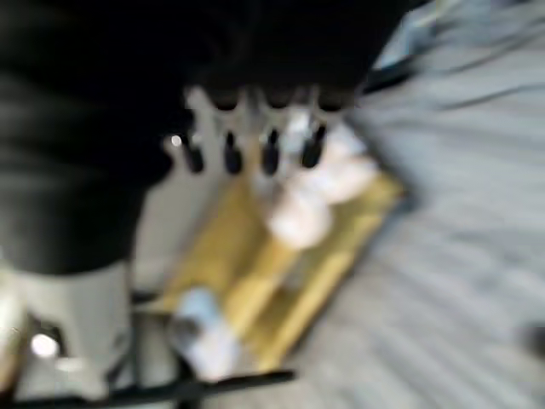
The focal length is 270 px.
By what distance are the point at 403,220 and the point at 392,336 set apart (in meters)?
0.294

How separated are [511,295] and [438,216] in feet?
0.712

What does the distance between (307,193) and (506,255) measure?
0.421m

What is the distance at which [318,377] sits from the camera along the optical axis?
0.745 metres

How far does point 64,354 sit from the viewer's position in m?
0.155

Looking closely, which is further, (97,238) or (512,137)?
(512,137)

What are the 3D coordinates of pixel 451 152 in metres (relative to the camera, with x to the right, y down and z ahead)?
(0.491, -0.166, 0.693)

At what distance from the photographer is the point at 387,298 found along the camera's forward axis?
0.675 meters

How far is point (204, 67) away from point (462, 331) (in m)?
0.696

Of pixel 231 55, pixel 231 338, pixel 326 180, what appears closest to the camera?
pixel 231 55

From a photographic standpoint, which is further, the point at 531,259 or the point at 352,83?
the point at 531,259

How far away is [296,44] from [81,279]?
129 millimetres

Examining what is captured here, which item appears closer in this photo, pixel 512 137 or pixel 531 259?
pixel 531 259

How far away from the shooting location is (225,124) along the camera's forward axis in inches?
4.47

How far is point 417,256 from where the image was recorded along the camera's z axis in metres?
0.660

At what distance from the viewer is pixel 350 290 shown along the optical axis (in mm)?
753

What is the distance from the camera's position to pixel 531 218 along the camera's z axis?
53.1 cm

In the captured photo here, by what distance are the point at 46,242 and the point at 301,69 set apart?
0.390 feet

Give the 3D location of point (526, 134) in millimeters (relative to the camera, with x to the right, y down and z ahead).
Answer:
(586, -182, 587)

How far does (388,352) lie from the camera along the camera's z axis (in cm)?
63.8

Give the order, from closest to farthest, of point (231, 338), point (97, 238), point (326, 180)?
1. point (97, 238)
2. point (326, 180)
3. point (231, 338)

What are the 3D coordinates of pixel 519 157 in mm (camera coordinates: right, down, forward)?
(565, -130, 583)

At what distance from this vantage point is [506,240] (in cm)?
54.9
